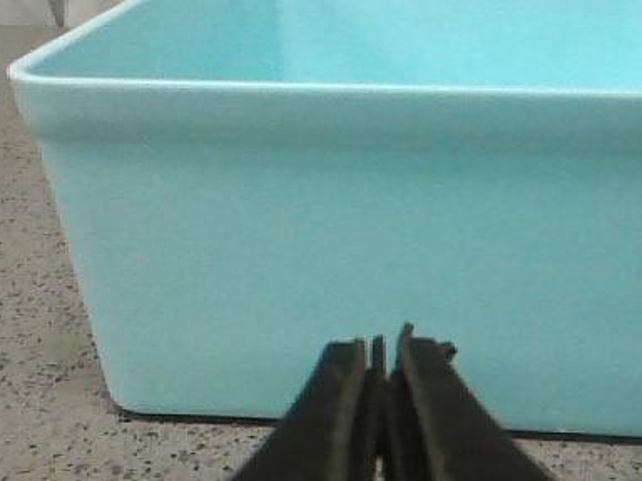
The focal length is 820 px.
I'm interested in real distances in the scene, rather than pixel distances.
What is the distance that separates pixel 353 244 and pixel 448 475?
121mm

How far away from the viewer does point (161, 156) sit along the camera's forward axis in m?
0.19

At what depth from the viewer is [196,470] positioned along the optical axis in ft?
0.73

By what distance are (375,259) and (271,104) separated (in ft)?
0.15

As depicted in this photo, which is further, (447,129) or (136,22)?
(136,22)

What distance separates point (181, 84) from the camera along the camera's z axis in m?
0.18

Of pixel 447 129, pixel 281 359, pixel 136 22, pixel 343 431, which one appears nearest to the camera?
pixel 343 431

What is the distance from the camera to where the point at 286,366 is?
22.4cm

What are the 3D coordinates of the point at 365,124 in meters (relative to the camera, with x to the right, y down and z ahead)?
(0.010, -0.026, 0.182)

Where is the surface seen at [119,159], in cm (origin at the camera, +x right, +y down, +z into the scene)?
(-4.7, -1.9, 19.5)

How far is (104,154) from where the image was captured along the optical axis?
19.5cm

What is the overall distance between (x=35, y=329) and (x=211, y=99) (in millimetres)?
139

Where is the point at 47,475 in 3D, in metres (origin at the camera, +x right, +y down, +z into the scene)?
(-0.071, 0.061, 0.225)

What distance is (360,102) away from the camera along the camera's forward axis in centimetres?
18.0

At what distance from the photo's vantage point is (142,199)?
20.1 cm

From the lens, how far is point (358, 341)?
0.12 metres

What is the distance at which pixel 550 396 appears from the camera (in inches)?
8.55

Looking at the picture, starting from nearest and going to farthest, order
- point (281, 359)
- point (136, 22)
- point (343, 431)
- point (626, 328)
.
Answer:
point (343, 431) < point (626, 328) < point (281, 359) < point (136, 22)

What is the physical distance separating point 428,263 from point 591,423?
67 millimetres

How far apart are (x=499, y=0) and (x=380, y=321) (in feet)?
1.00

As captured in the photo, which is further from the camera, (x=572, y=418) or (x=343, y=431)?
(x=572, y=418)

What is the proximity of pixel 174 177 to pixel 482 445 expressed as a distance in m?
0.13

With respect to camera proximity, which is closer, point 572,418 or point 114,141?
point 114,141
